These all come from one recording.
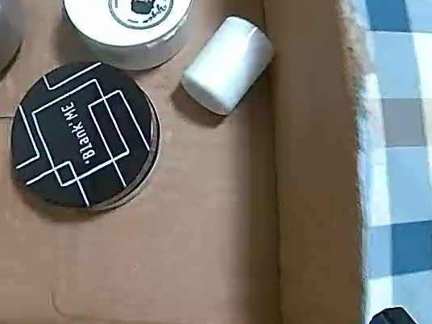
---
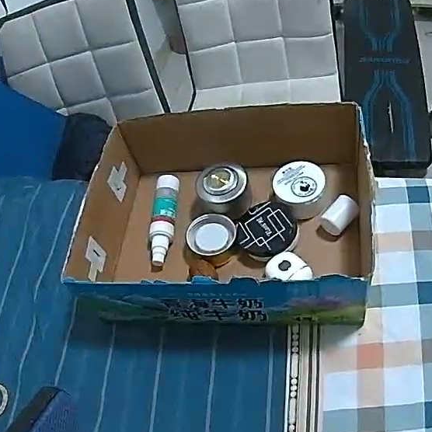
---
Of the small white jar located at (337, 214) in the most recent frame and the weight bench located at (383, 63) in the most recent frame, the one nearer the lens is the small white jar.
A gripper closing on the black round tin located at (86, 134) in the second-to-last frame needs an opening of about eight centimetres.
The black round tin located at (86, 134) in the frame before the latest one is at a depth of twenty-four centimetres.
